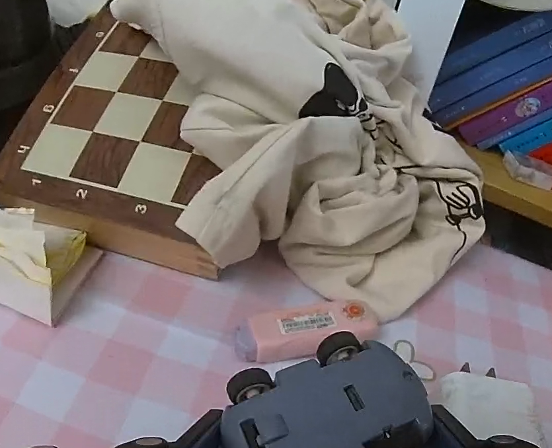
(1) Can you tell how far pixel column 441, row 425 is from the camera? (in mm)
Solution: 119 mm
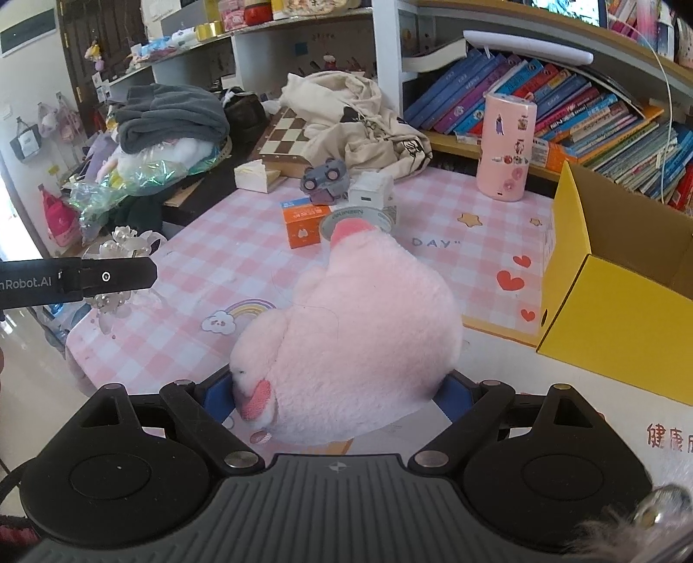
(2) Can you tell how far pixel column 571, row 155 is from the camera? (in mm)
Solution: 433 mm
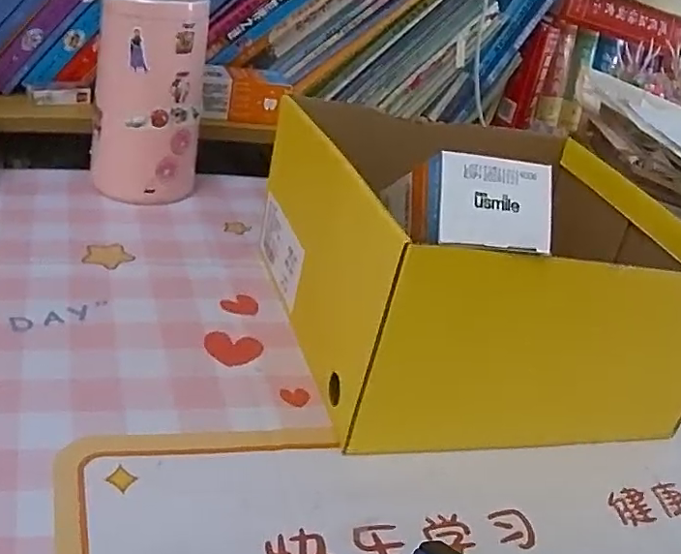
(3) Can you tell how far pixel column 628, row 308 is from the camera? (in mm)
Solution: 362 mm
